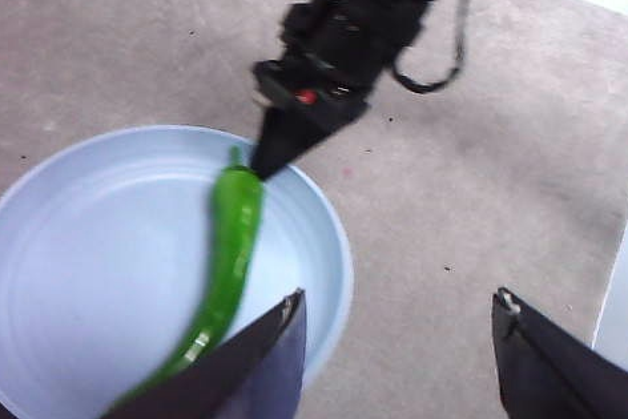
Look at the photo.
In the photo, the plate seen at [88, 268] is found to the left of the gripper.
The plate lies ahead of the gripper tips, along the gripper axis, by 17.8 centimeters.
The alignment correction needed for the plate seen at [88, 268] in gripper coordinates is 16.9 centimeters to the left and 8.4 centimeters down.
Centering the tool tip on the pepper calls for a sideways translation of 9.4 centimeters to the left.
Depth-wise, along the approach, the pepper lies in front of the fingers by 21.3 centimeters.
